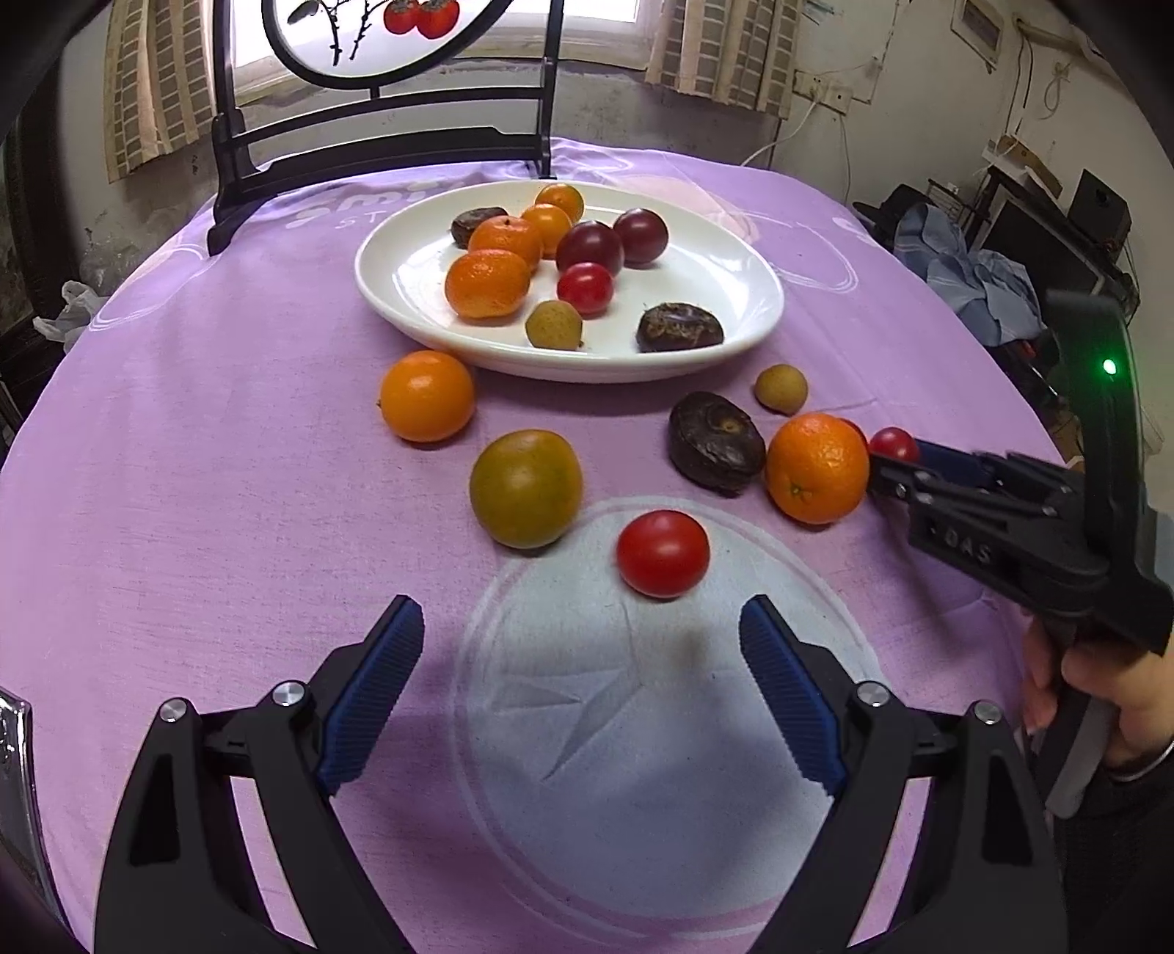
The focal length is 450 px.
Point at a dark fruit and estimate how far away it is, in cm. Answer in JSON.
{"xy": [715, 442], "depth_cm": 17.1}
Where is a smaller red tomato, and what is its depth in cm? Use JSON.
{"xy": [662, 551], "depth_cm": 13.9}
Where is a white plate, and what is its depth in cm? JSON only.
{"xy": [706, 266], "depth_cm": 28.7}
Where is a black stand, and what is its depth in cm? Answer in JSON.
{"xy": [246, 187], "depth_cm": 30.4}
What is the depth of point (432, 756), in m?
0.112
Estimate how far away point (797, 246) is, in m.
0.350
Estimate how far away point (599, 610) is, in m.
0.147
